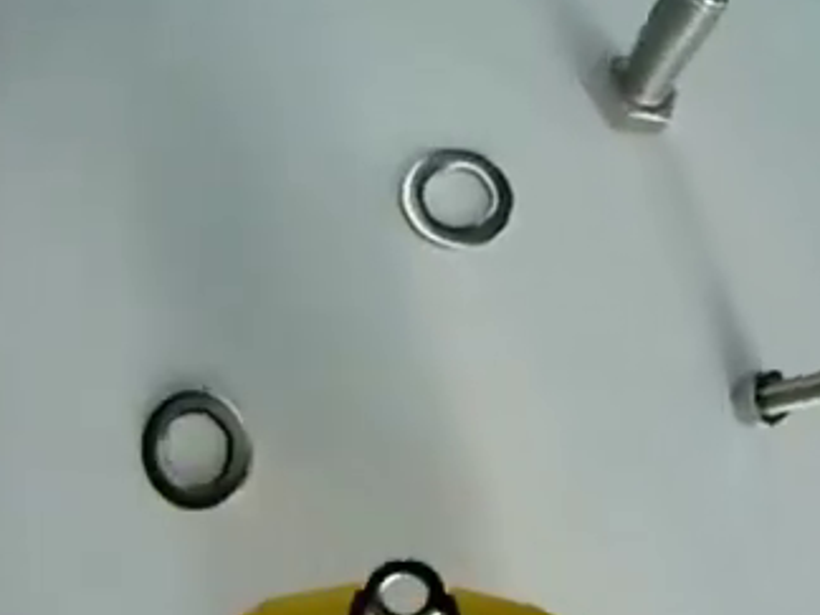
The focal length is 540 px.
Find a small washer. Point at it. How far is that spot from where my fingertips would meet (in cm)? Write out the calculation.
Where the fingertips would meet: pixel (398, 605), depth ≈ 12.5 cm
Small washer: pixel (441, 160), depth ≈ 16.3 cm
Ahead = object depth − fingertip depth = 16.3 − 12.5 = 3.8 cm
Right of the fingertips ≈ 1.5 cm
Down from the fingertips ≈ -12.5 cm
Distance = √(ahead² + right² + down²) = √(3.8² + 1.5² + (-12.5)²) = 13.2 cm
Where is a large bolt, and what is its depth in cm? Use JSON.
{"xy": [694, 1], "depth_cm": 10.7}
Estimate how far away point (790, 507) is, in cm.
14.0
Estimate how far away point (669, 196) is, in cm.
16.1
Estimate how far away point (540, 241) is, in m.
0.158
